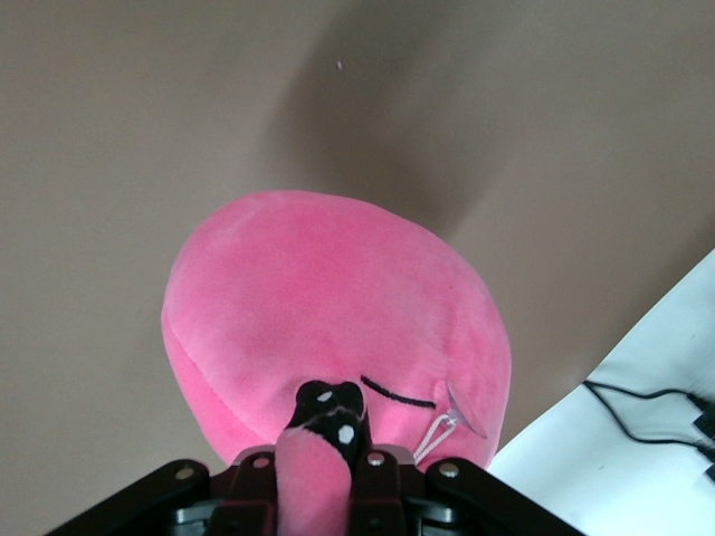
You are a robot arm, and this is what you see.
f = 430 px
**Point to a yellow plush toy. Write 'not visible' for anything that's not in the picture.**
not visible

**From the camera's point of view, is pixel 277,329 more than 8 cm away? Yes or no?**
Yes

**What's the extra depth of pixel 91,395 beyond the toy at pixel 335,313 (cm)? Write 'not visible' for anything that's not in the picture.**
32.8 cm

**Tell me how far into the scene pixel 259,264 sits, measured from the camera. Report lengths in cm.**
21.0 cm

